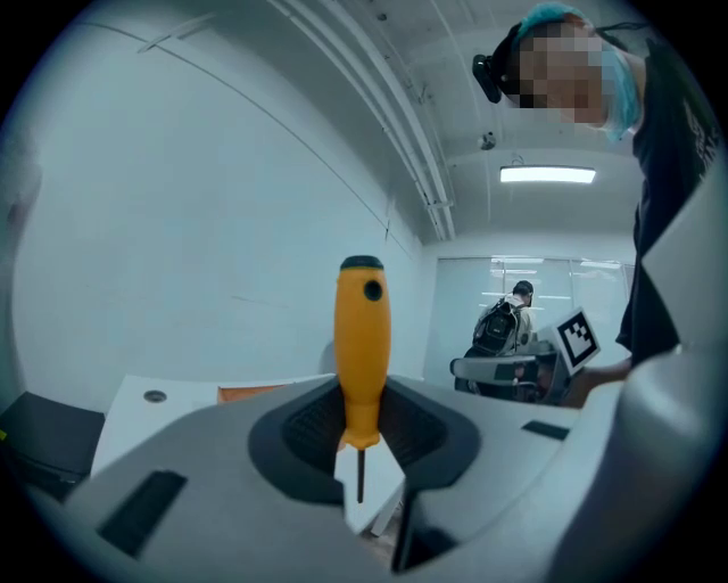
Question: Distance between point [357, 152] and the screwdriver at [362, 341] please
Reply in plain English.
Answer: 1.88 metres

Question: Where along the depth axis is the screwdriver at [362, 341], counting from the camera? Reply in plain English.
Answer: It's 0.08 metres away.

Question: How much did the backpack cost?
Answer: I can't tell the backpack's price from the photo.

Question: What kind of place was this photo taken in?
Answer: It was taken indoors, in a room with plain pale walls, pipes along the ceiling and glass panels at the far end.

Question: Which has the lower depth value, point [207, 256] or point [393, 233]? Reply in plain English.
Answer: I'd say point [207, 256].

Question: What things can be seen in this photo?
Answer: In view are a yellow-handled screwdriver held in gripper jaws, a white table, a black-and-white square marker, a ceiling light, a person wearing a cap and headgear, and another person with a dark backpack.

